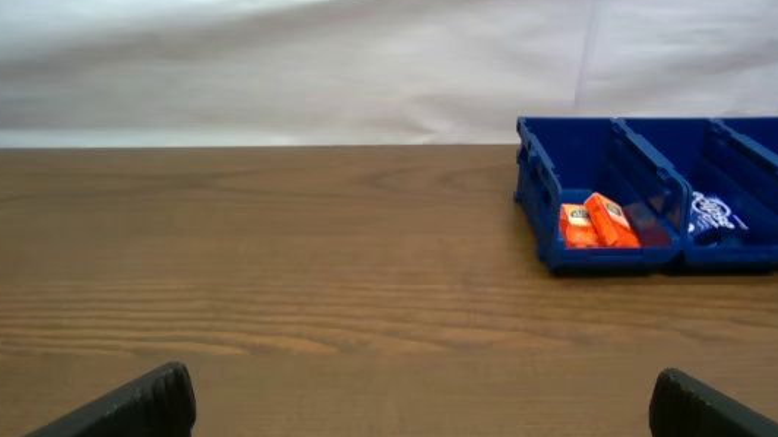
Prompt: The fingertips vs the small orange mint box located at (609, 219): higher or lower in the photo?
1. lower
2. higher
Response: 1

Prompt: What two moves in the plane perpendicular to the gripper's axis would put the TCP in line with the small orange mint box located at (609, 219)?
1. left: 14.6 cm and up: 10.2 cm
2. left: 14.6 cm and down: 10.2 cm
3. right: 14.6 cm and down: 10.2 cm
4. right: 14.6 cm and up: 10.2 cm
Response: 3

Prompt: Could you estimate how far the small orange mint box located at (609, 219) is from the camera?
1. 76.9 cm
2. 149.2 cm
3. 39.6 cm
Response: 3

